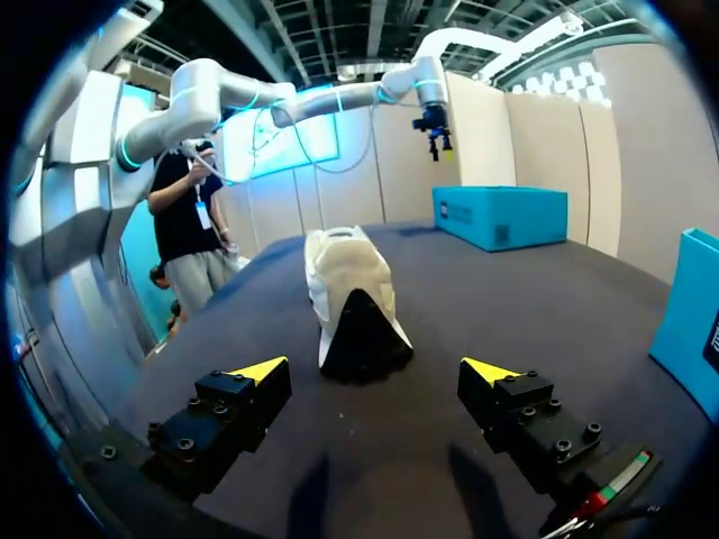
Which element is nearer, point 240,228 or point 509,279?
point 509,279

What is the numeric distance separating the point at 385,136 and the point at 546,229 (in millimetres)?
1710

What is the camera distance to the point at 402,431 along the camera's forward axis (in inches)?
5.77

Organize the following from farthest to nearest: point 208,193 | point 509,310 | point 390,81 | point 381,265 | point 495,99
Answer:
1. point 495,99
2. point 208,193
3. point 390,81
4. point 509,310
5. point 381,265

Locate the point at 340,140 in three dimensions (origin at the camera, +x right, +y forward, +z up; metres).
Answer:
(-0.301, 1.827, 1.195)

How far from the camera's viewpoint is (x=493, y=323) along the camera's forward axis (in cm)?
25.2

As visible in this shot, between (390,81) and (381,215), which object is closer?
(390,81)

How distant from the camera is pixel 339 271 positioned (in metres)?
0.185

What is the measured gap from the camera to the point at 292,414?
16.7 cm

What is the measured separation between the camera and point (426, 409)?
0.163 meters

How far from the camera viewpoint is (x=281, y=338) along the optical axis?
27.9cm

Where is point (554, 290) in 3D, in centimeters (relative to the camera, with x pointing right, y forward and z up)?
(28.1, 29.3, -2.2)

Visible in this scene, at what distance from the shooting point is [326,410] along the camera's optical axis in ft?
0.566

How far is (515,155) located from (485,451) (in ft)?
7.972

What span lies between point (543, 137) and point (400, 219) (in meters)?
1.518

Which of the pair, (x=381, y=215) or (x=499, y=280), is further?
(x=381, y=215)

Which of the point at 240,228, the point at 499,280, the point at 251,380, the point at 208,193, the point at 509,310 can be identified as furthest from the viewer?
the point at 240,228

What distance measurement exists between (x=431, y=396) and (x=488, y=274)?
0.921 feet

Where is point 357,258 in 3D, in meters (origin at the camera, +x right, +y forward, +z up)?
(-0.014, 0.187, 0.014)

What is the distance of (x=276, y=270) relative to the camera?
22.08 inches

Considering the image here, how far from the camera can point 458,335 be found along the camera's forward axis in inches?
9.68

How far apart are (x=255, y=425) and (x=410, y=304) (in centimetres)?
27.3

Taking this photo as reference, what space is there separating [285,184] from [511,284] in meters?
2.165
